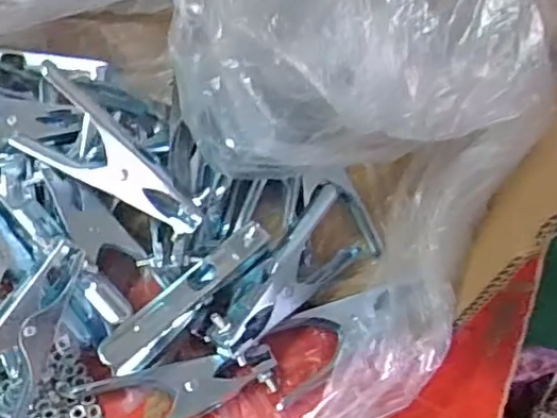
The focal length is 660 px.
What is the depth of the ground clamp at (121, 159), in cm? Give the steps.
Edge pixels: (13, 136), (193, 231)
Physical size ≈ 13.4 cm
Apparent size = sqrt((193 - 13)^2 + (231 - 136)^2) = 204 px
Depth = focal length * physical size / apparent size = 660 * 13.4 / 204 = 43.4 cm
